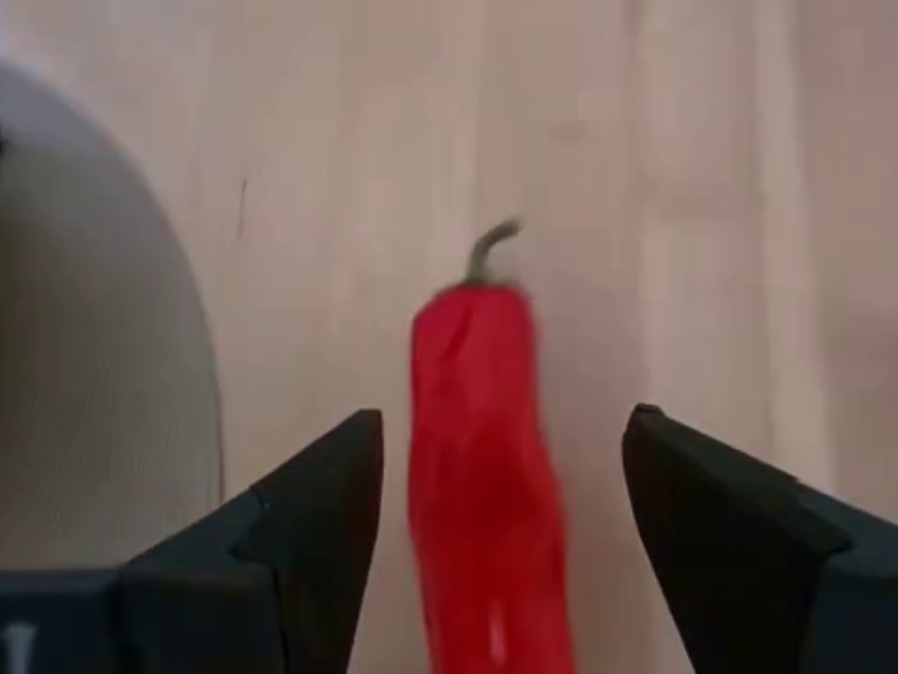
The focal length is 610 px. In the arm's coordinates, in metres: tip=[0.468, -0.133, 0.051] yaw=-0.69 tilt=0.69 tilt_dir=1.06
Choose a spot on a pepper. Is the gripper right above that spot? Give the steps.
Pepper: pixel (487, 506)
Spot straight below the gripper: (519, 451)
Error right in the picture ~ -0.007 m
Error up in the picture ~ -0.011 m
Picture right, in the arm's axes = (cos(yaw), sin(yaw)) = (cos(-0.69), sin(-0.69)) = (0.771, -0.637)
Picture up, in the arm's axes = (-sin(yaw), cos(yaw)) = (0.637, 0.771)
Move = error right * picture right + error up * picture up = -0.007 * (0.771, -0.637) + (-0.011) * (0.637, 0.771) = (-0.012, -0.004) m
New position = tip + move = (0.468, -0.133) + (-0.012, -0.004) = (0.456, -0.137) m
Length of the move = sqrt((-0.012)**2 + (-0.004)**2) = 0.013 m
Lined up (within 0.02 m)? 0.013 < 0.02, so yes
